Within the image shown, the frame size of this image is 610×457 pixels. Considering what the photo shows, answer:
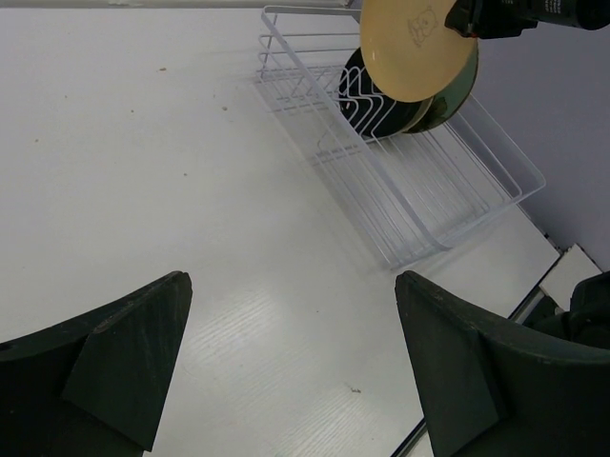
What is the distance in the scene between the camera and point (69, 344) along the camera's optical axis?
0.251 ft

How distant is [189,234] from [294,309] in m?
0.143

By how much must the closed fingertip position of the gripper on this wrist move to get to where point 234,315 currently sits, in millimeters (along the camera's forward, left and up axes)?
(238, 70, -69)

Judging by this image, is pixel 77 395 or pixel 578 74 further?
pixel 578 74

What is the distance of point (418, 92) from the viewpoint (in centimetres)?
50.3

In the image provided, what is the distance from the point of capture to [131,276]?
1.190 feet

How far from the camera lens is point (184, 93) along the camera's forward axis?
51.6cm

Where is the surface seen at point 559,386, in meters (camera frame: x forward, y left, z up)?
(0.053, -0.036, -0.022)

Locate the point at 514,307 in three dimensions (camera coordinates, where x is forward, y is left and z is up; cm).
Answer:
(57.3, -31.9, -11.5)

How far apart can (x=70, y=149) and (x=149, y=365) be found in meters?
0.384

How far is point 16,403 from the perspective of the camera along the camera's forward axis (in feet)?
0.203

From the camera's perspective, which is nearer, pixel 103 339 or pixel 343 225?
pixel 103 339

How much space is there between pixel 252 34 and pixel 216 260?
0.452 metres

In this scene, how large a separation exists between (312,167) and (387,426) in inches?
13.65

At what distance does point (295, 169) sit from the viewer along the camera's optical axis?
52.8cm

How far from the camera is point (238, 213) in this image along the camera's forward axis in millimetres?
452

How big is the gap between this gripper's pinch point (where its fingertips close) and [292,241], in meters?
0.315

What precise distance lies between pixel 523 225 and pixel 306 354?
531mm

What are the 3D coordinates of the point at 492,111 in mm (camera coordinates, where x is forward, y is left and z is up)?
(761, -380, 251)

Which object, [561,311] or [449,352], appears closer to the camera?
[449,352]

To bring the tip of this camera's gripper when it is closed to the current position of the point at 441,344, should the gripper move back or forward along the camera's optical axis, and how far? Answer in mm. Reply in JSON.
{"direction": "back", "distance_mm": 50}

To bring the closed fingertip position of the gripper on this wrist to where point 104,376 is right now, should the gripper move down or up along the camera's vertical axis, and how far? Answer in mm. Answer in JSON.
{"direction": "down", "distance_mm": 18}

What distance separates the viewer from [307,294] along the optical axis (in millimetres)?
435

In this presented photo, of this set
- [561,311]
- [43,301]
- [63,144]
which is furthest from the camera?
[561,311]

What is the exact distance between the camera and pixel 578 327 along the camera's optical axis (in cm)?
45.7

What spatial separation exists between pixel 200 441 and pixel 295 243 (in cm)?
23.5

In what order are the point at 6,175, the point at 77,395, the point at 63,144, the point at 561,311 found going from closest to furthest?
the point at 77,395 → the point at 6,175 → the point at 63,144 → the point at 561,311
